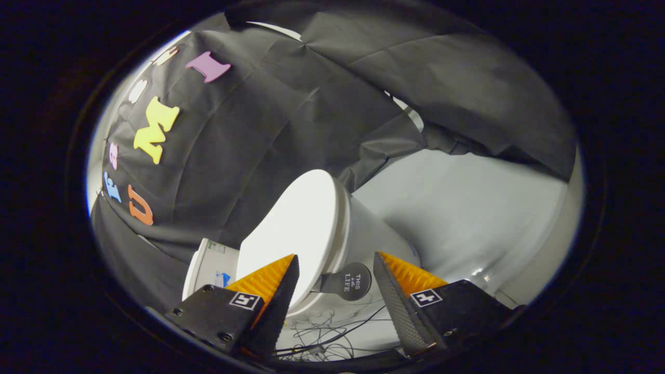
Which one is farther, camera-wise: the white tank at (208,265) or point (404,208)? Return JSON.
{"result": "point (404,208)"}
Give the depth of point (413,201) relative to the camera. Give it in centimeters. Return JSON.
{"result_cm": 63.7}
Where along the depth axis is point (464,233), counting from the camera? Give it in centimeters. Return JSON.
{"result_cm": 37.3}
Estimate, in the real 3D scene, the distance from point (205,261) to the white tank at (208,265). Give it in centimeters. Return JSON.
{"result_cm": 2.3}
